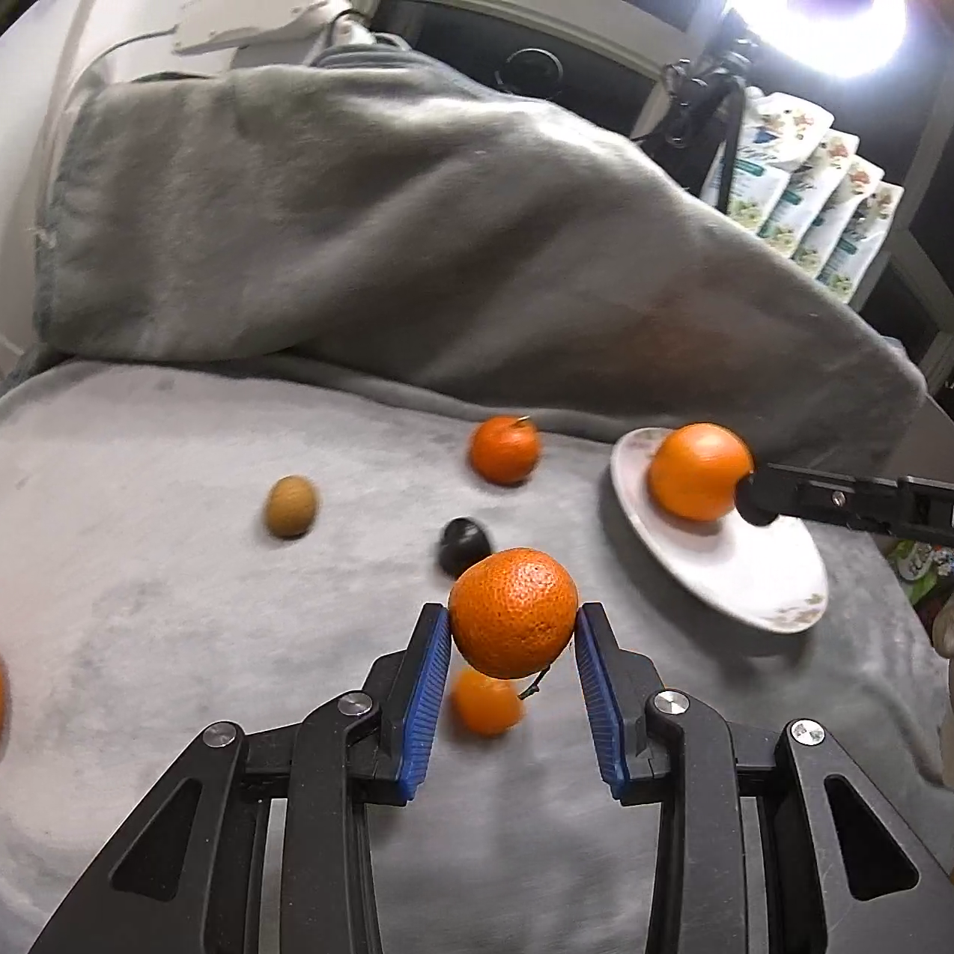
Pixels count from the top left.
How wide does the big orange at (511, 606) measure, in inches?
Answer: 1.4 inches
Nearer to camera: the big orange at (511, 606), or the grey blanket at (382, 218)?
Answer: The big orange
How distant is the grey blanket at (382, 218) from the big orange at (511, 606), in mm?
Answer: 213 millimetres
